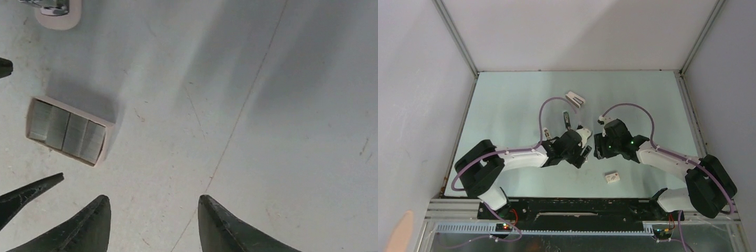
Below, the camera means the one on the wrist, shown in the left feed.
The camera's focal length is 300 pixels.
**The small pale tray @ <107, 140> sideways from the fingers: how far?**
Left 2.9 centimetres

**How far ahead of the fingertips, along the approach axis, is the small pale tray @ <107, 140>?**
5.5 centimetres

